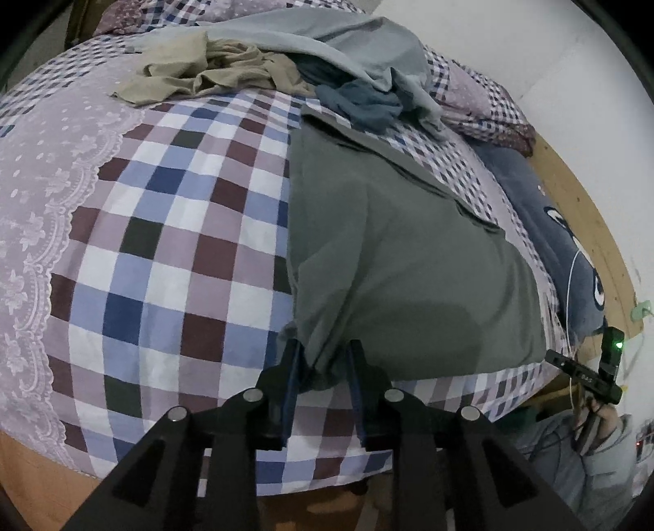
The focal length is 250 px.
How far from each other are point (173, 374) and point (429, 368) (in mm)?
169

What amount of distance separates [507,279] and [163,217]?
38.0 centimetres

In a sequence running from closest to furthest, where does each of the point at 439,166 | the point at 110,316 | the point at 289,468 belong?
the point at 110,316 < the point at 289,468 < the point at 439,166

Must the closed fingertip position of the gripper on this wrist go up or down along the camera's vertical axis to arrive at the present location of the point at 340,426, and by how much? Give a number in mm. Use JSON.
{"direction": "down", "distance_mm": 67}

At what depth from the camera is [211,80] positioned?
0.202 meters

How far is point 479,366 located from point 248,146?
0.920ft

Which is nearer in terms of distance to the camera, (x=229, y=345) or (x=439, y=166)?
(x=229, y=345)

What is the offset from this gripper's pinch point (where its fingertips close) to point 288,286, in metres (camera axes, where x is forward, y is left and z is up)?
(0.024, 0.020, 0.032)

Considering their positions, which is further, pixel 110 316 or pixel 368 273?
pixel 368 273

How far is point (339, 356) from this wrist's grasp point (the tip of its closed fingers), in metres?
0.011

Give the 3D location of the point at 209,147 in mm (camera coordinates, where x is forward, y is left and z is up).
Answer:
(161, 88, 106)

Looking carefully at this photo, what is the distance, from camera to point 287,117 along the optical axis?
26.3cm

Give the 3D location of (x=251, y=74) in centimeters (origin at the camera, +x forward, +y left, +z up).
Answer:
(24.4, 9.6, 28.3)

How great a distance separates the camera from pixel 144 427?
0.325 ft

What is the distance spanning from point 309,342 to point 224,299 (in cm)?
5.4

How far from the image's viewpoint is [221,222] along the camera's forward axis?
0.479 ft

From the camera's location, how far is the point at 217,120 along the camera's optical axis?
17.8 centimetres

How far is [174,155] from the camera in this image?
0.145 metres

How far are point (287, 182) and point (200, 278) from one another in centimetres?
10.3

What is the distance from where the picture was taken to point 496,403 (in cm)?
24.5

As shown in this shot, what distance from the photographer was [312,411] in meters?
0.149

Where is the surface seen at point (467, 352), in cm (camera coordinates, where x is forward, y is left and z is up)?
(18.3, -12.4, -6.0)

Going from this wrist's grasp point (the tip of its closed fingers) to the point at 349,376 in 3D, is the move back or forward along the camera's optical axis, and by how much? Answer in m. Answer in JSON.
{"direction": "back", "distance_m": 0.029}

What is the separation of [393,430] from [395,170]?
25.2cm

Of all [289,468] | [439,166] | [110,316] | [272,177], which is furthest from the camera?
[439,166]

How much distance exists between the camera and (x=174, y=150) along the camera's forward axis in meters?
0.146
